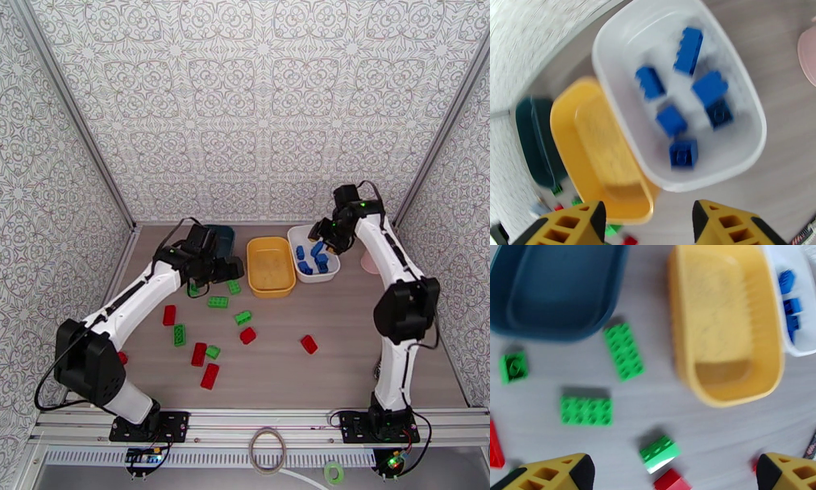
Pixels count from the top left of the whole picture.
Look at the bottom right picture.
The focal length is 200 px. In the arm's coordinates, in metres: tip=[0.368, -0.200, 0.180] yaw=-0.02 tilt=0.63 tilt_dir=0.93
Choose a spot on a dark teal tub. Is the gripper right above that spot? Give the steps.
Dark teal tub: at (562, 283)
Spot straight below the gripper: (616, 413)
Offset right in the image: about -0.081 m
Offset up in the image: about 0.163 m
Image right, in the arm's axes = (cos(yaw), sin(yaw)) = (cos(-0.02), sin(-0.02)) = (1.000, -0.020)
Image up, in the arm's axes = (-sin(yaw), cos(yaw)) = (0.020, 1.000)
Move = offset right * image right + offset up * image up = -0.081 * (1.000, -0.020) + 0.163 * (0.020, 1.000) = (-0.078, 0.165) m
New position = tip + move = (0.368, -0.200) + (-0.078, 0.165) = (0.290, -0.035) m
Distance to move = sqrt((-0.078)^2 + 0.165^2) = 0.183 m
Lined up (within 0.02 m)? 0.183 >= 0.02, so no
